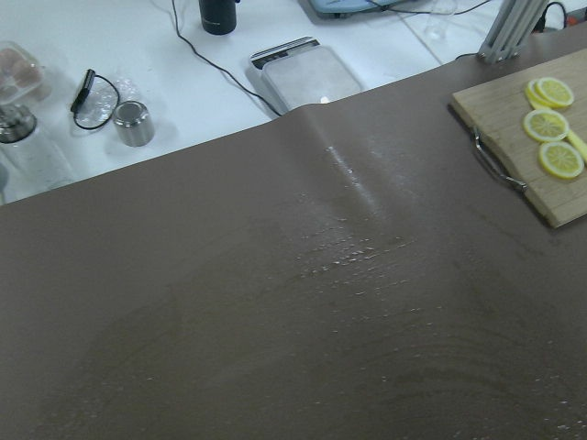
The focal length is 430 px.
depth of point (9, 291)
47.0cm.
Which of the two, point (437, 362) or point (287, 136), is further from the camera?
Point (287, 136).
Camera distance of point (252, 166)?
57.1cm.
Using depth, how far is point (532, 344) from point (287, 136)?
39.5cm.
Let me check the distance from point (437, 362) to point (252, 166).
32.7cm.
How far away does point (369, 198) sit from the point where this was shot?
55.4cm.
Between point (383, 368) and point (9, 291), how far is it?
41.7cm.
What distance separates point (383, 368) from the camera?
44.9cm.
